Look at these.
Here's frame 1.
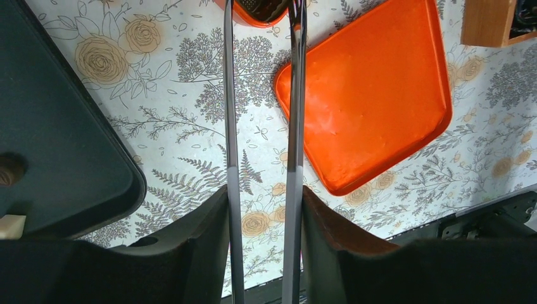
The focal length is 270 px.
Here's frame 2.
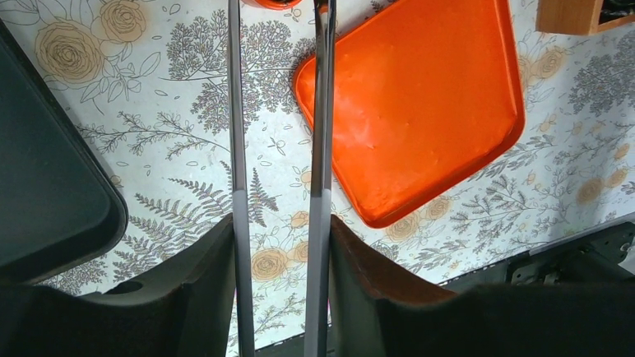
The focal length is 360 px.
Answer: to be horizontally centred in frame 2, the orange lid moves left.
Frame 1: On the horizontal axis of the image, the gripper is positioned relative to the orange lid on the left.
